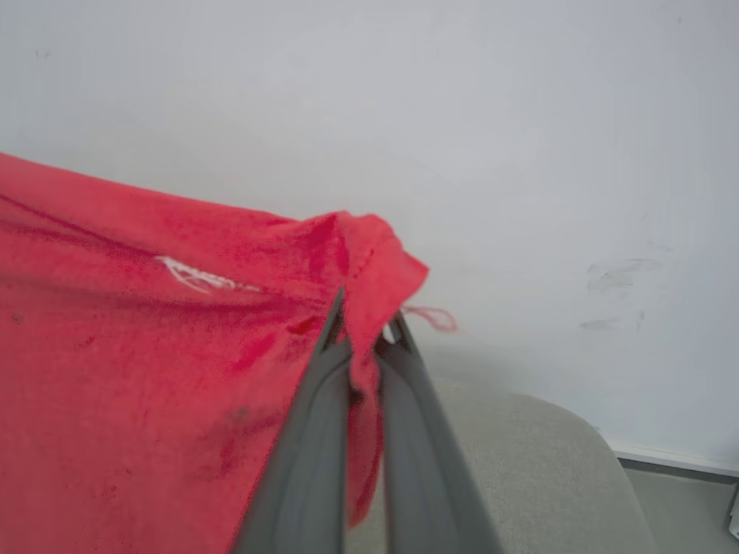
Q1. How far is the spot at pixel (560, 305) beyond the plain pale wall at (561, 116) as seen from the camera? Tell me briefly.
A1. Roughly 148 mm.

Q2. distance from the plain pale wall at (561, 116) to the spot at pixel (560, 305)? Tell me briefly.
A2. I'd say 264 mm.

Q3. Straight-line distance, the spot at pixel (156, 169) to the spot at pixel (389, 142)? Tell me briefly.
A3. roughly 301 mm

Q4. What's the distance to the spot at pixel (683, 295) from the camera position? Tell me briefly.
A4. Approximately 506 mm.

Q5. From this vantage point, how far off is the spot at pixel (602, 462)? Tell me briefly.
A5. I'd estimate 418 mm.

